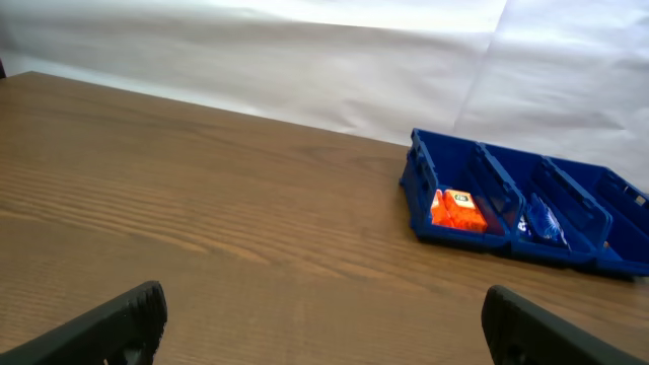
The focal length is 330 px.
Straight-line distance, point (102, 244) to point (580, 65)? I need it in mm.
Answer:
695
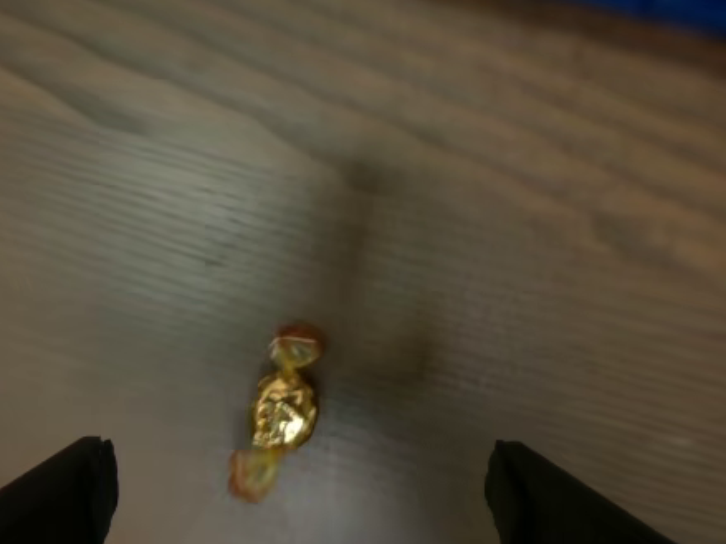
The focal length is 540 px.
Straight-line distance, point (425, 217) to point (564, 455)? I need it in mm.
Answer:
96
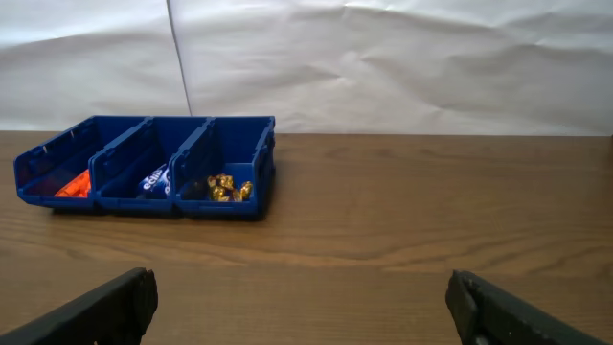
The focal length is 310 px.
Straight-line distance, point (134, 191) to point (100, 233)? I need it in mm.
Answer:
75
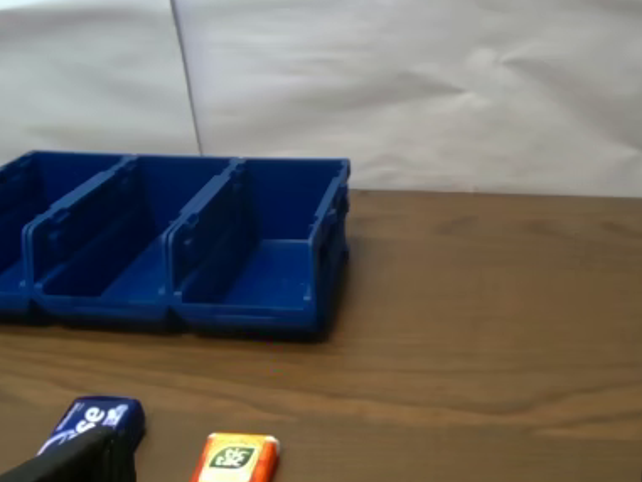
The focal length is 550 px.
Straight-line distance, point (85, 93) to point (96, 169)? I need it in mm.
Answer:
153
